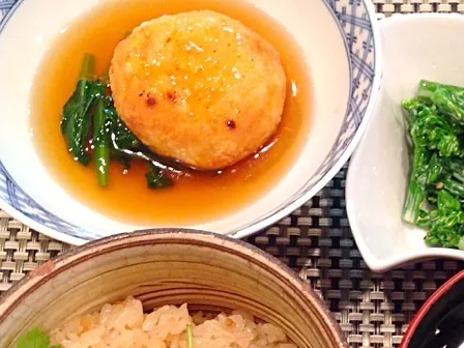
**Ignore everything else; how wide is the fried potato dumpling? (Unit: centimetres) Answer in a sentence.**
The breadth of the fried potato dumpling is about 6.0 cm.

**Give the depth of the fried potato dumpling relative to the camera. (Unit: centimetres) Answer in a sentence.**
In camera coordinates, the fried potato dumpling has a depth of 39.3 cm.

